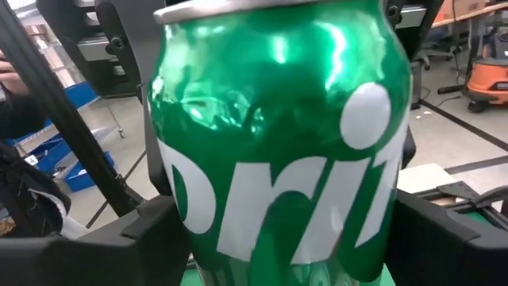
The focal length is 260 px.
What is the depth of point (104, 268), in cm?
4.7
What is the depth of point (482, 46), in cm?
234.0
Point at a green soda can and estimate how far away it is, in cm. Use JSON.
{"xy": [281, 83], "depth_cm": 5.0}
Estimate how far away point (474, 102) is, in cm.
230.3
